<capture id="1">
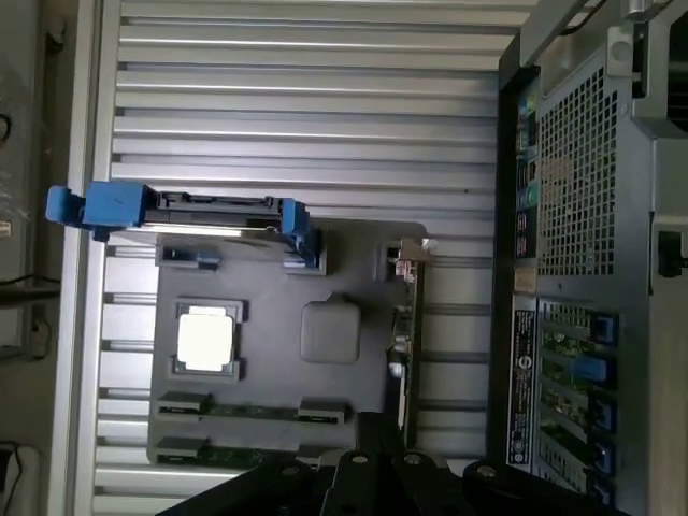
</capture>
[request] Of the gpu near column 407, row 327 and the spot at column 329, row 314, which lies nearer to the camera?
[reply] the spot at column 329, row 314
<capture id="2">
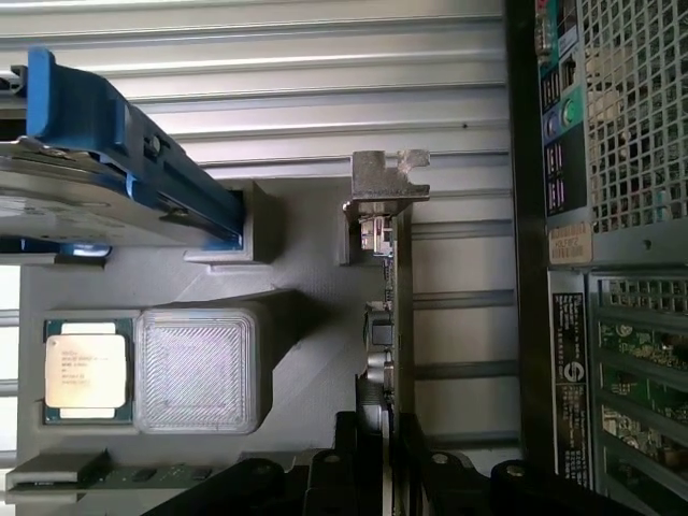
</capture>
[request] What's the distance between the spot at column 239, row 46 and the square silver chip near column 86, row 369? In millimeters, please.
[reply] 198 mm
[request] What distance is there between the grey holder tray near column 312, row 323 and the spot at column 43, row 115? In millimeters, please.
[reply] 174 mm
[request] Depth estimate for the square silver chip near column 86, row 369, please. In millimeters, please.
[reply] 217 mm
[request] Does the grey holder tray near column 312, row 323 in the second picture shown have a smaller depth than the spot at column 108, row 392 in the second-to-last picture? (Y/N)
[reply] Y
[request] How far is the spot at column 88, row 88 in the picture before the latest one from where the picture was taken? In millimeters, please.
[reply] 362 mm
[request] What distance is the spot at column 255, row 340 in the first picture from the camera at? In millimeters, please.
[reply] 345 mm
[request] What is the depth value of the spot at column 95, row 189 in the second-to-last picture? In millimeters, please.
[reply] 195 mm
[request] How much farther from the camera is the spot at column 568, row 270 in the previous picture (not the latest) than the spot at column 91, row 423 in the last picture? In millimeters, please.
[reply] 34 mm
